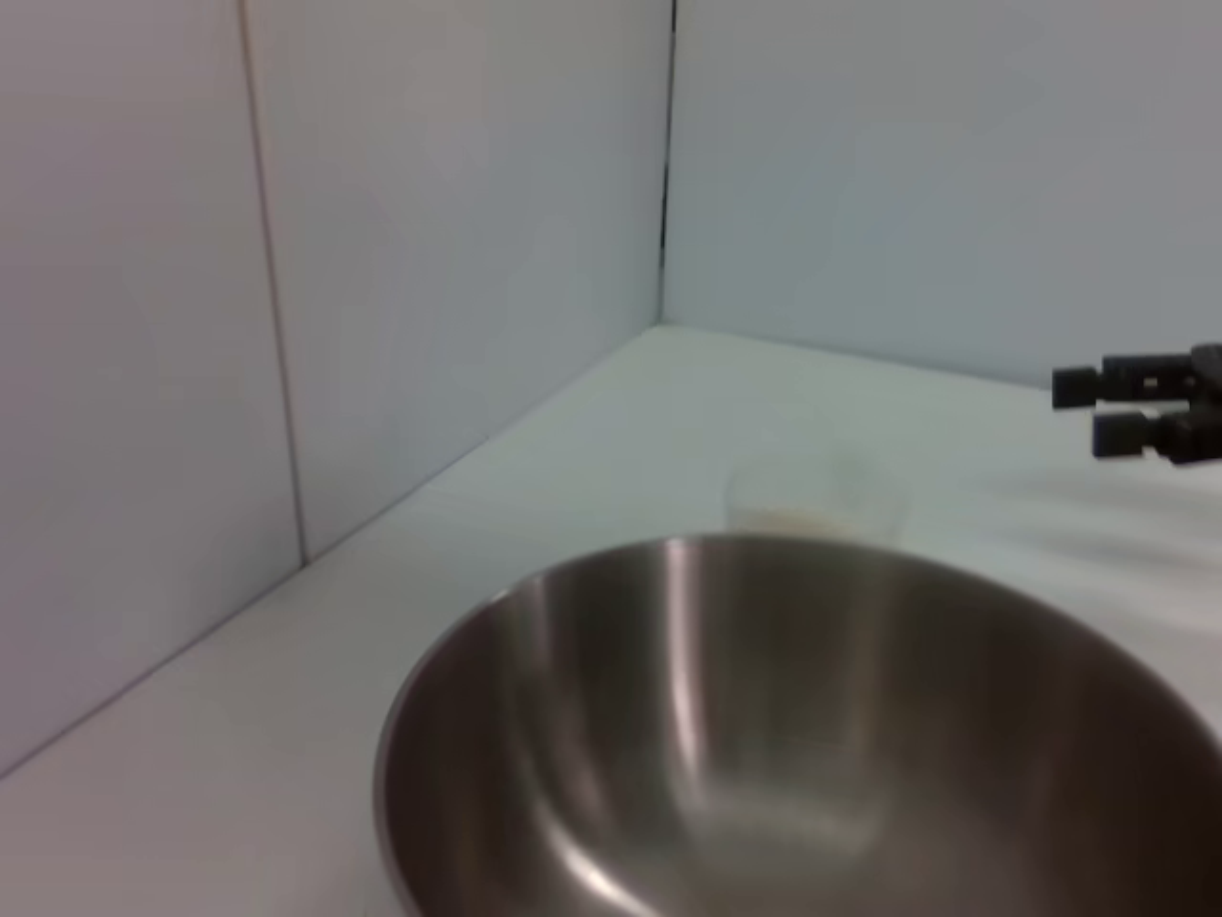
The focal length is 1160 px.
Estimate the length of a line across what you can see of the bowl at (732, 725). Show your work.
True size ~ 22.2 cm
Edge pixels: (386, 726), (1203, 726)
Size in the image = 1203 - 386 = 817 px
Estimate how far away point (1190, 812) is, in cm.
31.7
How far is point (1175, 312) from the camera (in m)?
0.704
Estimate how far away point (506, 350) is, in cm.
67.0
